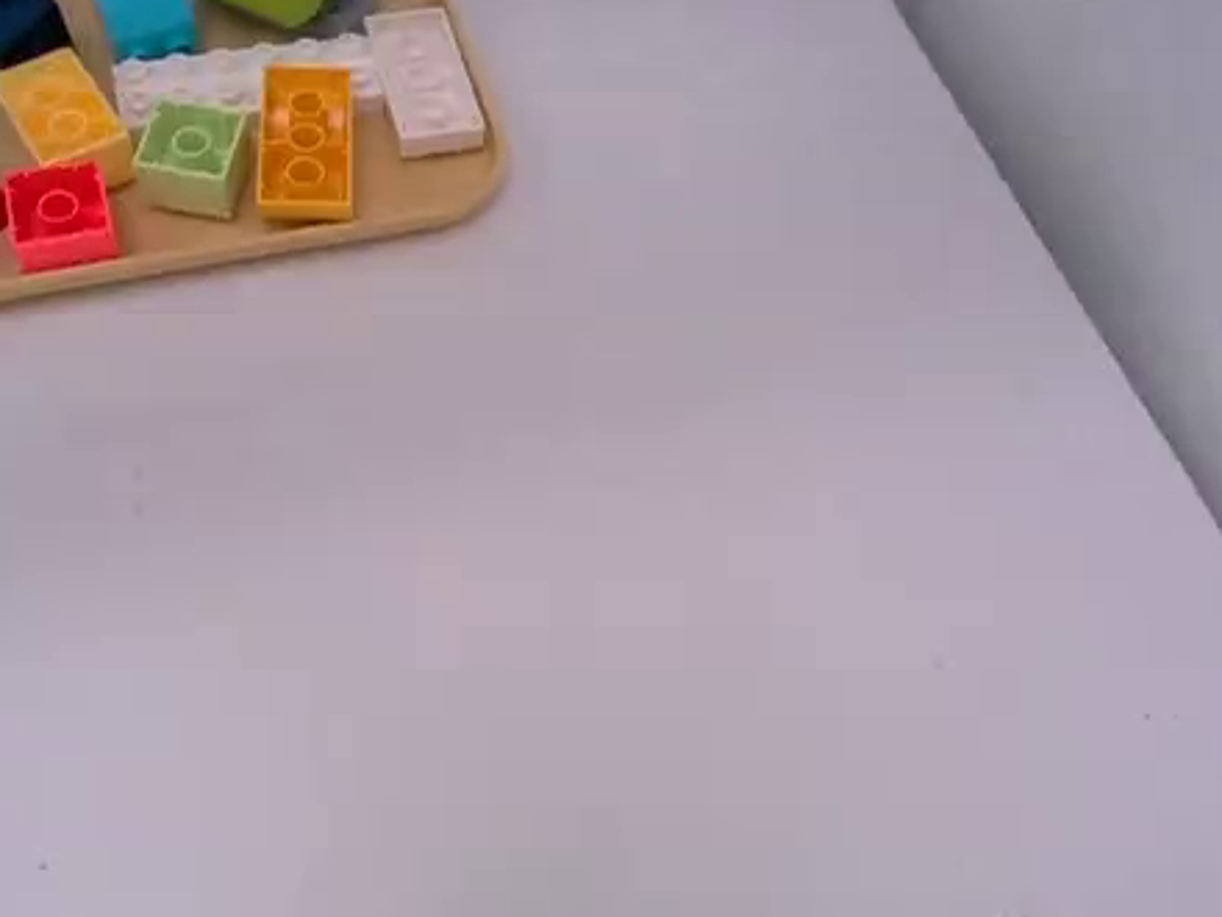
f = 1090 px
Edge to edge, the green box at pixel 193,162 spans 3.7 centimetres.
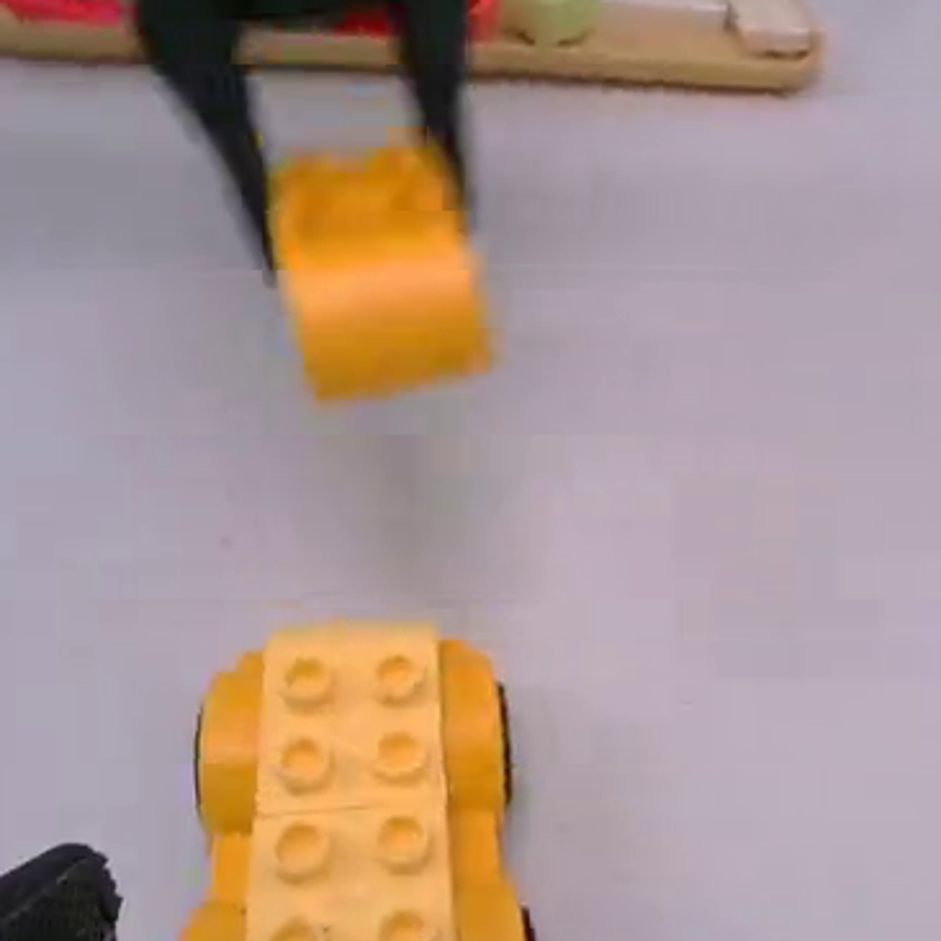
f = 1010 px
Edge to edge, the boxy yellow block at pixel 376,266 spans 3.3 centimetres.
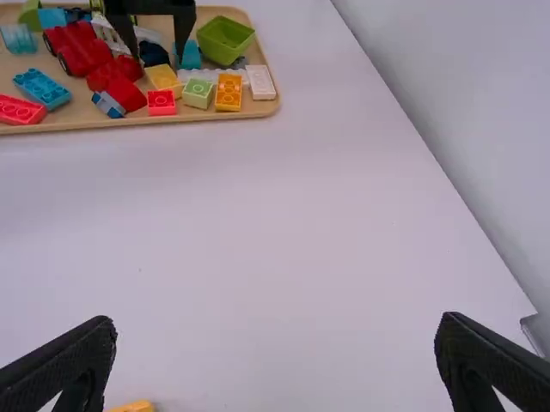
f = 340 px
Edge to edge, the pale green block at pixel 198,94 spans 3.7 centimetres.
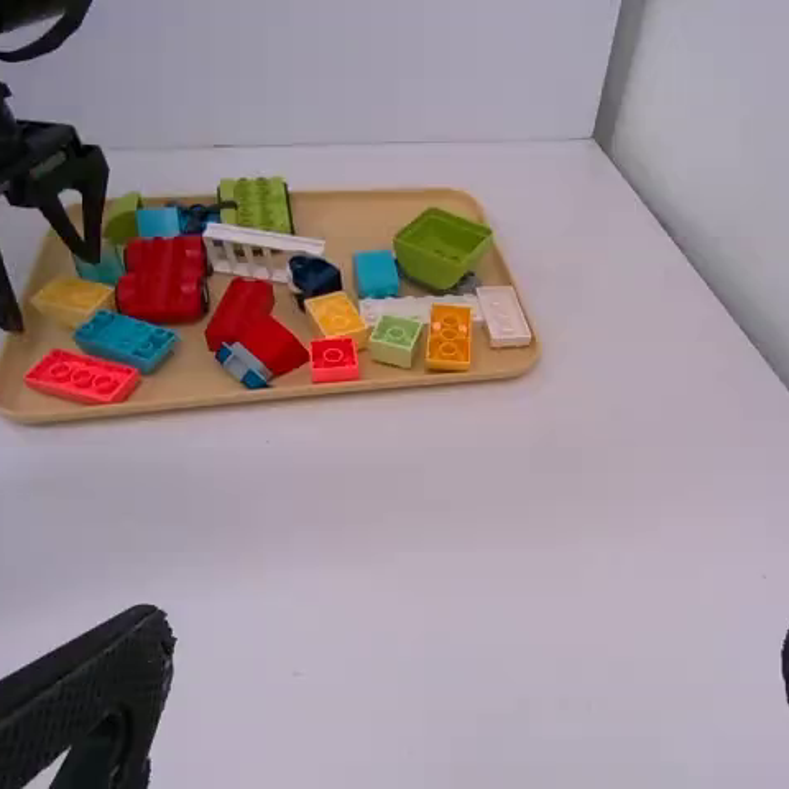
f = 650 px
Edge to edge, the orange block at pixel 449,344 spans 3.2 centimetres.
